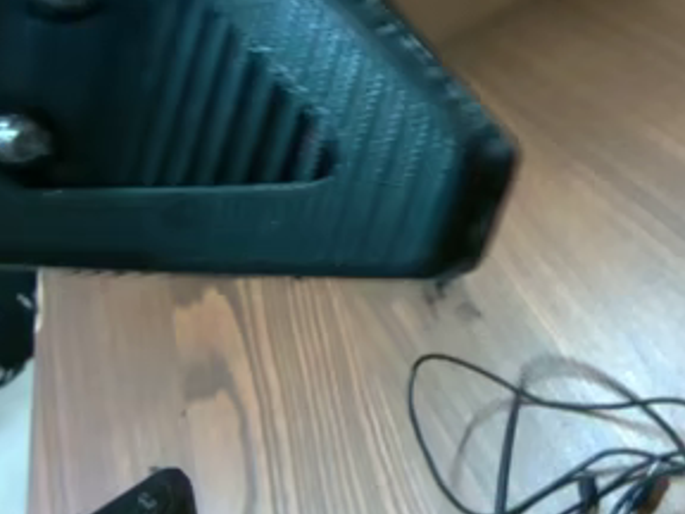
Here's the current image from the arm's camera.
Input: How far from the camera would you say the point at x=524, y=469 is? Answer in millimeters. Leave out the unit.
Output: 481
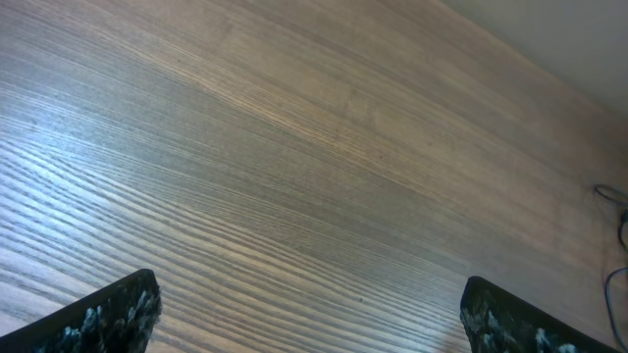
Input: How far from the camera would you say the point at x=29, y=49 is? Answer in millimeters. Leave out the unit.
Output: 281
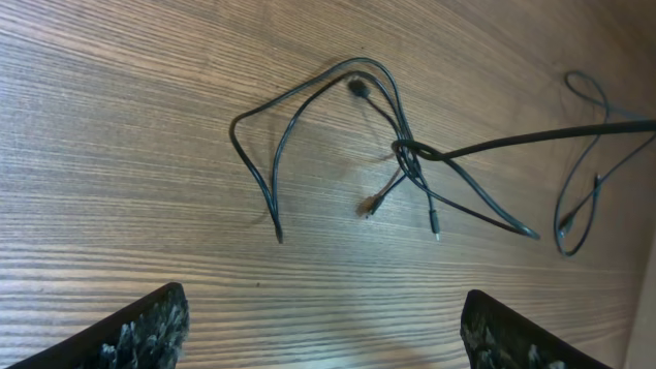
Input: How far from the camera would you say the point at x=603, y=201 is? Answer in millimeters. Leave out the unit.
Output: 582
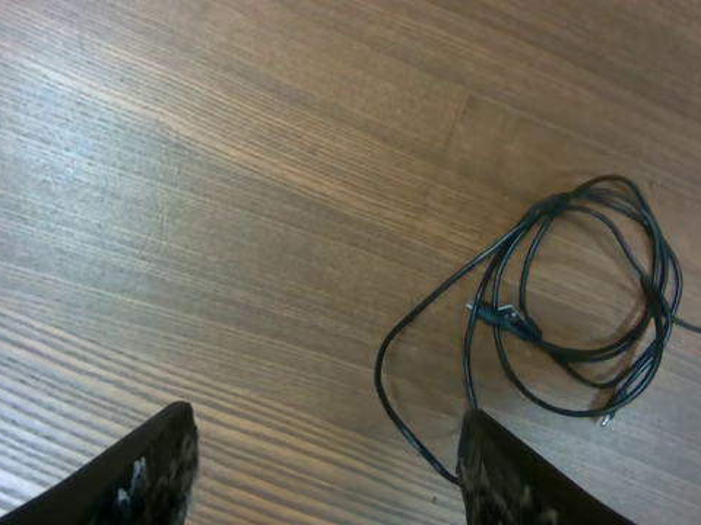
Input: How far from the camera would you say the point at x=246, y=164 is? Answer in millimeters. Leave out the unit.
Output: 274
